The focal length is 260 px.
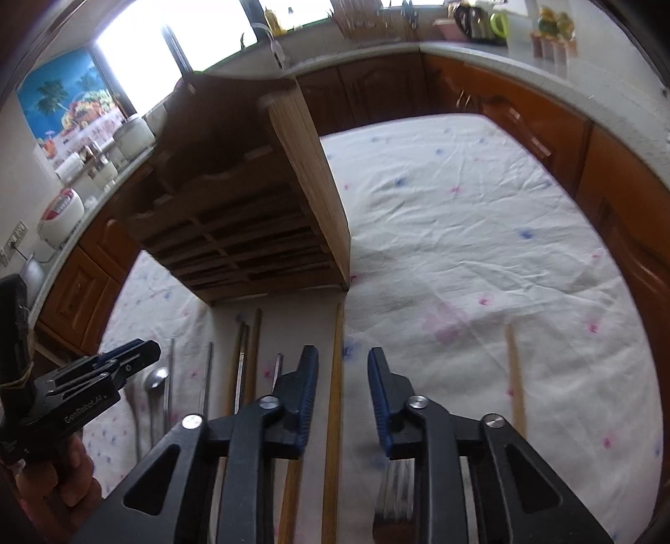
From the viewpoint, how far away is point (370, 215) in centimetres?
22.4

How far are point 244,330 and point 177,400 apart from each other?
95 millimetres

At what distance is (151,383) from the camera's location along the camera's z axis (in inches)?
7.42

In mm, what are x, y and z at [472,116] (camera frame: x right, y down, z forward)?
(211, -268, 303)

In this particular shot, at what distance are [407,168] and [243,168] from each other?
200 mm

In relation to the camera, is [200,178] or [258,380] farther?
[258,380]

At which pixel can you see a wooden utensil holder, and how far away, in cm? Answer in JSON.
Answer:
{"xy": [251, 188], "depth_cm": 11.7}

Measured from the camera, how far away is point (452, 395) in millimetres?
128

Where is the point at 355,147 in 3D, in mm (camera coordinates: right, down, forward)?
(21, -186, 312)

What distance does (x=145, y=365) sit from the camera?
0.183 metres

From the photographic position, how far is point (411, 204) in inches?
8.57

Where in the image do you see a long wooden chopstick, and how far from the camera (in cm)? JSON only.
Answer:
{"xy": [335, 376], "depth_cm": 15.3}

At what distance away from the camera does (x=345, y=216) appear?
20.2 cm

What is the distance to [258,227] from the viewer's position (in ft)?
0.456

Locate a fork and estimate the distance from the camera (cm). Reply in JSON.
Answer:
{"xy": [397, 490], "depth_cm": 10.5}

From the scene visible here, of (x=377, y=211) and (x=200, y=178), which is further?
(x=377, y=211)

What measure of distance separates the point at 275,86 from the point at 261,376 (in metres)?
0.193

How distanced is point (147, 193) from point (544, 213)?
1.105 feet

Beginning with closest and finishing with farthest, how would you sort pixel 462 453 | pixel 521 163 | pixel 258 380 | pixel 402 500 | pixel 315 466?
pixel 462 453 < pixel 402 500 < pixel 315 466 < pixel 258 380 < pixel 521 163

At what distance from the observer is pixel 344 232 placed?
195mm
